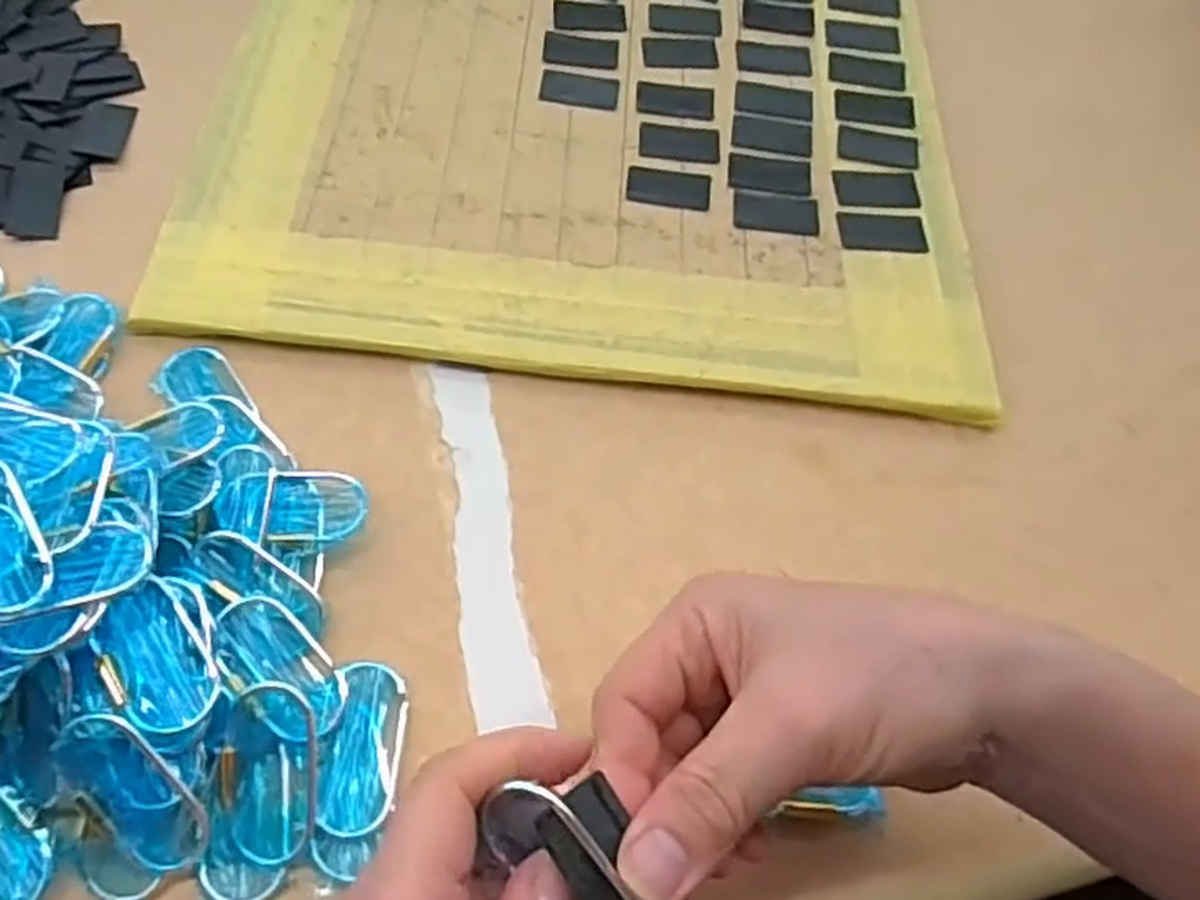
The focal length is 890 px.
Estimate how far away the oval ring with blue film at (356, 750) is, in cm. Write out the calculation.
Edge pixels: (377, 663), (348, 838)
Physical span ≈ 6.3 cm
Apparent span = √((377 - 348)² + (838 - 663)²) = 177 px
Distance from the camera = focal length · physical span / apparent span = 890 · 6.3 / 177 = 31.7 cm
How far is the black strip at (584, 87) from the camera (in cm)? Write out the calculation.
Edge pixels: (540, 85), (618, 96)
Physical span ≈ 4.3 cm
Apparent span = √((618 - 540)² + (96 - 85)²) = 79 px
Distance from the camera = focal length · physical span / apparent span = 890 · 4.3 / 79 = 48.4 cm
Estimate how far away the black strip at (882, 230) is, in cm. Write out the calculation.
Edge pixels: (838, 230), (925, 236)
Physical span ≈ 4.4 cm
Apparent span = √((925 - 838)² + (236 - 230)²) = 87 px
Distance from the camera = focal length · physical span / apparent span = 890 · 4.4 / 87 = 45.0 cm
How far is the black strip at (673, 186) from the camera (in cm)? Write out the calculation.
Edge pixels: (626, 183), (710, 194)
Physical span ≈ 4.3 cm
Apparent span = √((710 - 626)² + (194 - 183)²) = 85 px
Distance from the camera = focal length · physical span / apparent span = 890 · 4.3 / 85 = 45.0 cm
